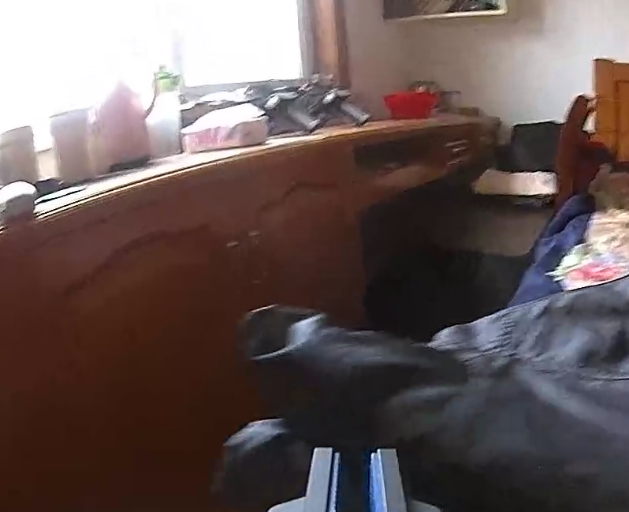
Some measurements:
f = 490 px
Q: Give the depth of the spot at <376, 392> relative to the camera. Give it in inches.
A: about 6.1 inches
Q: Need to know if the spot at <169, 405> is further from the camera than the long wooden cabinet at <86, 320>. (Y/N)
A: Y
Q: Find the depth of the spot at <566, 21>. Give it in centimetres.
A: about 174.2 centimetres
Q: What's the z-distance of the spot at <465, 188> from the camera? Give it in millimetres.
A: about 1697 millimetres
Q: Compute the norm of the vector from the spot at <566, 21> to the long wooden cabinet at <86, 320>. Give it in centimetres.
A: about 212.2 centimetres
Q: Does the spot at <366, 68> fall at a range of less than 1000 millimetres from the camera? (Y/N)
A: N
